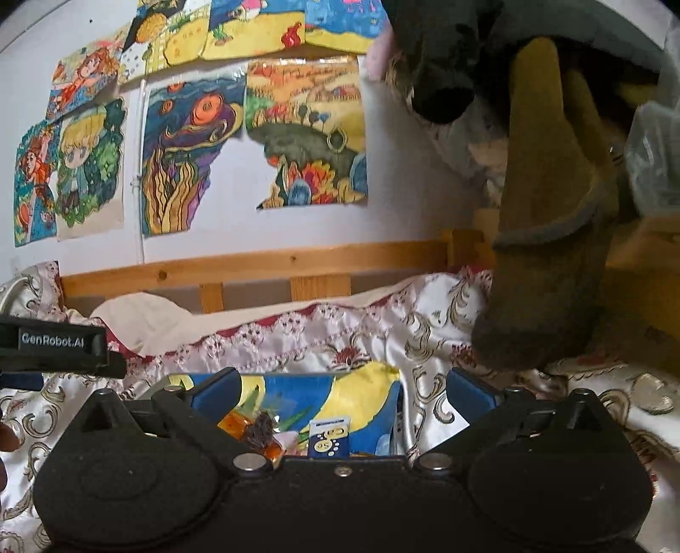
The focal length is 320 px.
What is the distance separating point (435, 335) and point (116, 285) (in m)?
0.661

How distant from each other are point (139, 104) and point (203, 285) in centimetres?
50.3

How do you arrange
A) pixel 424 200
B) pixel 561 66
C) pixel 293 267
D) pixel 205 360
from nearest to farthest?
pixel 561 66
pixel 205 360
pixel 293 267
pixel 424 200

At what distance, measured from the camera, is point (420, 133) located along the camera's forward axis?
2.103ft

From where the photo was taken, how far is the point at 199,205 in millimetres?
632

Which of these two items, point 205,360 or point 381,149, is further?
point 381,149

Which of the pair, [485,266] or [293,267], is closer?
[485,266]

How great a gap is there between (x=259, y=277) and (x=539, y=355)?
509 mm

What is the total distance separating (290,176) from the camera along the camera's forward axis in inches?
25.31

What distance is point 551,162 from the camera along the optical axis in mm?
223

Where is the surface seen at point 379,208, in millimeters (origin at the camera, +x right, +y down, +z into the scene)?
(75, -184, 673)

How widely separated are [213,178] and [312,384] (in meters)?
0.498

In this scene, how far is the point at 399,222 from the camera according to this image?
2.236 feet

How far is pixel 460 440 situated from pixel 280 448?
0.798 ft

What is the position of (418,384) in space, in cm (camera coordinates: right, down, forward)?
(8.7, 10.9, 36.2)

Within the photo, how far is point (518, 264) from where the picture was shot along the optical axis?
0.253 meters

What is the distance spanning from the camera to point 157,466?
4.7 centimetres

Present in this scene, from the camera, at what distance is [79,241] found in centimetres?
60.2

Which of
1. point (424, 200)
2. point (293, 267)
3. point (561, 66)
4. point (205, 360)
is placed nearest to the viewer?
point (561, 66)

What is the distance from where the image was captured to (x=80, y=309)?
0.567 m

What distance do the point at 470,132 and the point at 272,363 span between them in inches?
18.47

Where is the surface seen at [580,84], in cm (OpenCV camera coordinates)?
(24.5, -21.7, 20.6)

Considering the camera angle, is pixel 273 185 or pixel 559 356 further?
pixel 273 185
